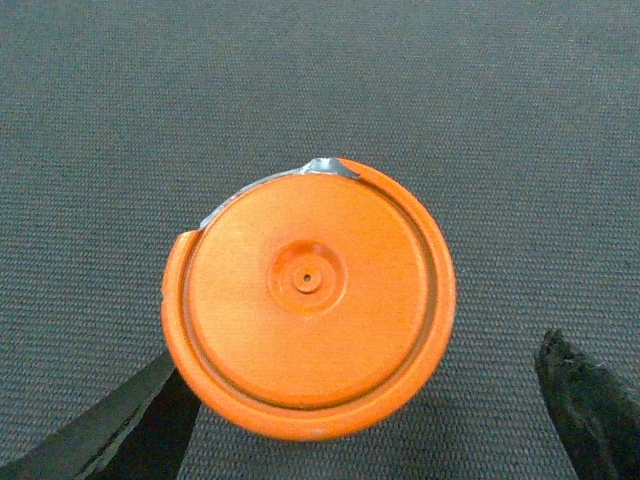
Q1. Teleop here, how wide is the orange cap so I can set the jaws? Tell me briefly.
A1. Maybe 51 millimeters.

